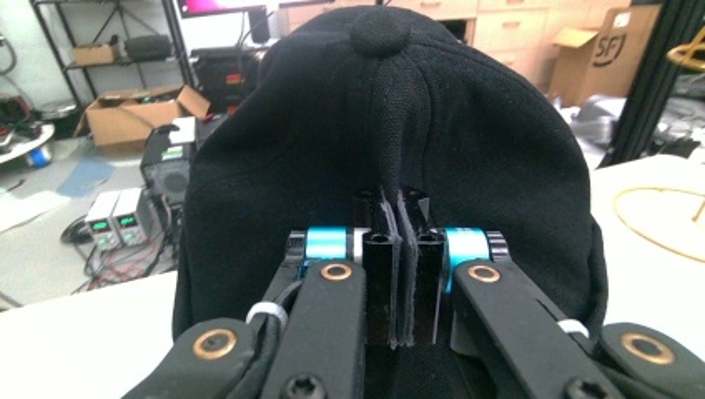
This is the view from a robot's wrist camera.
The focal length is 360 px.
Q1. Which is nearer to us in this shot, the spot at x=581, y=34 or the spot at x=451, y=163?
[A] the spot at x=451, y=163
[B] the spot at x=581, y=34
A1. A

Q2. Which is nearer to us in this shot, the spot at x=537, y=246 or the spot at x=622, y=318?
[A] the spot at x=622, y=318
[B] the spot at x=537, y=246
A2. B

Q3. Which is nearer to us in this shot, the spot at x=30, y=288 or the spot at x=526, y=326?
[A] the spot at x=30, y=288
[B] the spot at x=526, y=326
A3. B

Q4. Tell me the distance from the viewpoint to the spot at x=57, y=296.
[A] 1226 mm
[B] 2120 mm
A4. A

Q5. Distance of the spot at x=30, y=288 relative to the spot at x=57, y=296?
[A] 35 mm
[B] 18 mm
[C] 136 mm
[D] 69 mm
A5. C

